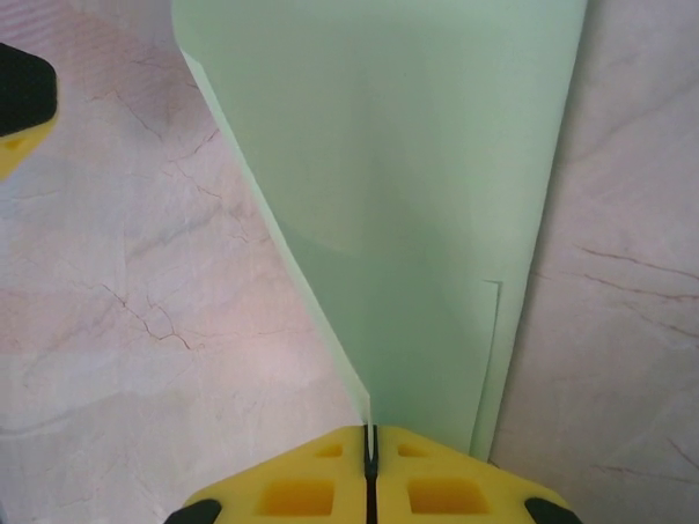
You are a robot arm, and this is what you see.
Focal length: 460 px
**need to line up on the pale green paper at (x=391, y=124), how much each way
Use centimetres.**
Right: 0.4 centimetres; up: 5.9 centimetres.

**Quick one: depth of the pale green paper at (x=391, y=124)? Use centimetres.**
About 10.3 centimetres.

